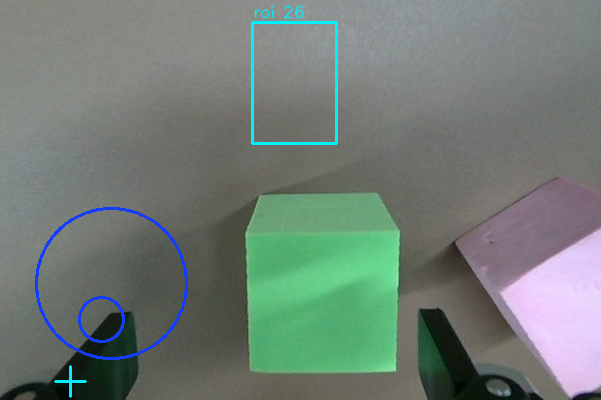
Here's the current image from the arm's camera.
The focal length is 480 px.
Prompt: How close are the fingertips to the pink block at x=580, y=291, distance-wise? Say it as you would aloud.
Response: twelve centimetres

